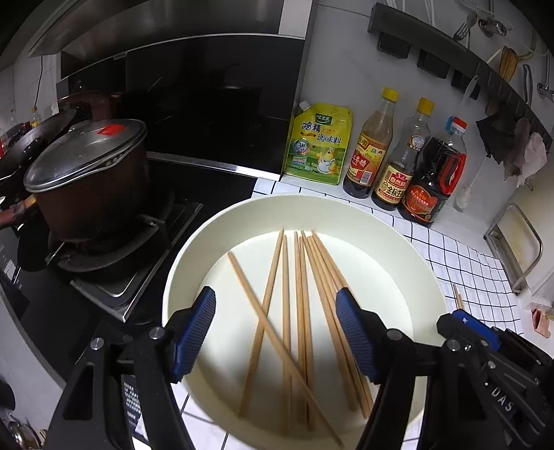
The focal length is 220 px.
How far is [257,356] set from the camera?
175 millimetres

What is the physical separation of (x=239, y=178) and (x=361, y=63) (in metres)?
0.358

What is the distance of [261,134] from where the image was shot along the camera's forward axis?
1.333ft

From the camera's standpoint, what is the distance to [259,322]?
0.200 m

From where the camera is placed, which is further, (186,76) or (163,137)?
(163,137)

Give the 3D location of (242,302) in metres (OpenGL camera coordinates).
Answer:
(-0.036, -0.081, -0.218)

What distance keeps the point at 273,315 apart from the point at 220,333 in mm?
57

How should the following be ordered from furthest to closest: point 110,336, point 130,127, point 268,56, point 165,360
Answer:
point 268,56 → point 130,127 → point 110,336 → point 165,360

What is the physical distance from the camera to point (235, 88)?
35.3 centimetres

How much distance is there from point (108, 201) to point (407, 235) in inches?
18.68

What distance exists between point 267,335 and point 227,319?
0.140 feet

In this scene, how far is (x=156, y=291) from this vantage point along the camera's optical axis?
231mm

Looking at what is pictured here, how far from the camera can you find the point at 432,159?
34.5 cm

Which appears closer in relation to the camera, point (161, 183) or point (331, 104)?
point (161, 183)

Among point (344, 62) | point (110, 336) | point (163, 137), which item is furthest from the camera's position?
point (163, 137)

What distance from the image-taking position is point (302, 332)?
0.196m

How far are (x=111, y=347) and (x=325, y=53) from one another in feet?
1.680

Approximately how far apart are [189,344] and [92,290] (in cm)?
24.8

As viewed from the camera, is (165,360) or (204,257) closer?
(165,360)

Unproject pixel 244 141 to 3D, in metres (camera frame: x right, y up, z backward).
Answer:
(-0.065, 0.171, -0.423)

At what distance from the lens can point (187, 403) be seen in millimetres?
141

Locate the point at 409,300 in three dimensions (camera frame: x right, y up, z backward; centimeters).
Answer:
(17.3, -9.7, -23.5)

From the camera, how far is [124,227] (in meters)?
0.227
